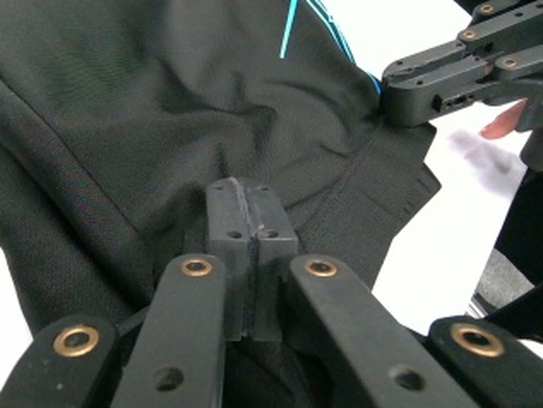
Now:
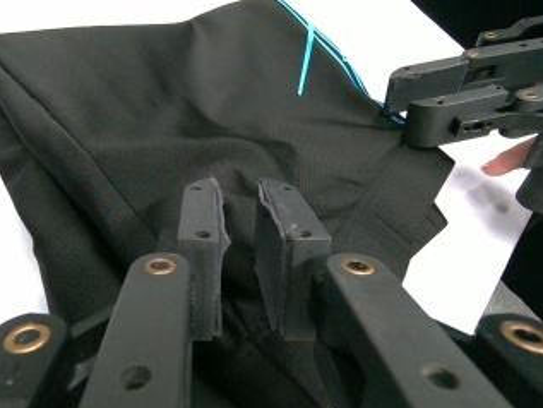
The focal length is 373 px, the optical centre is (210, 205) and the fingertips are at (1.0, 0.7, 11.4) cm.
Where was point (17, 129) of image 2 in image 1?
out of view
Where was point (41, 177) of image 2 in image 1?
[0, 155]
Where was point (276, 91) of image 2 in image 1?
[257, 54]
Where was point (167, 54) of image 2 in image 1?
[140, 8]
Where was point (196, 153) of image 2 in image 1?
[175, 130]
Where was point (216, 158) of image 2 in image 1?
[197, 135]
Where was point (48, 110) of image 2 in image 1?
[3, 79]
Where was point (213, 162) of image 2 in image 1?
[194, 139]
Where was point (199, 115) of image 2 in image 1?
[178, 83]
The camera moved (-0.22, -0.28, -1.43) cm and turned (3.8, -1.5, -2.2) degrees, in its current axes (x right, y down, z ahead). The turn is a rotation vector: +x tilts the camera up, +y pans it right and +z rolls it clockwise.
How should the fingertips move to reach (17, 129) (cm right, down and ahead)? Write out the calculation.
In image 1: out of view, so can't triangulate
Depth ≈ 11.1 cm
Right of the camera = (x − centre x) × depth ÷ focal length = (17 − 210) × 11.1 ÷ 373 = -5.7 cm
Down from the camera = (y − centre y) × depth ÷ focal length = (129 − 205) × 11.1 ÷ 373 = -2.3 cm
From the fingertips = (right, down, depth) − fingertips = (-5.7, -2.3, 11.1) − (1.0, 0.7, 11.4) = (-6.7, -3.0, -0.3) cm
Between the fingers? no
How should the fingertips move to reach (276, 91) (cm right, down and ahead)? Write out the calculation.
In image 1: (257, 54)
Lens distortion: small
With the camera's turn undone = (257, 54) rotated by (-3.8, 1.5, 2.2) degrees = (271, 84)
Parallax in y = 84 − 91 = -7 px, too small to triangulate
Depth ≈ 19.3 cm
Right of the camera = (x − centre x) × depth ÷ focal length = (276 − 210) × 19.3 ÷ 373 = 3.4 cm
Down from the camera = (y − centre y) × depth ÷ focal length = (91 − 205) × 19.3 ÷ 373 = -5.9 cm
From the fingertips = (right, down, depth) − fingertips = (3.4, -5.9, 19.3) − (1.0, 0.7, 11.4) = (2.4, -6.6, 7.9) cm
Between the fingers? no
